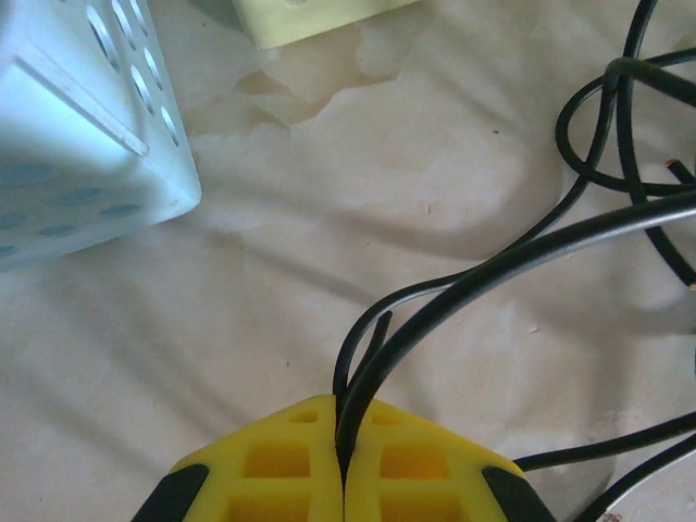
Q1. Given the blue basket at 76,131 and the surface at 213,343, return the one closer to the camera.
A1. the blue basket at 76,131

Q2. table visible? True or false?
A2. true

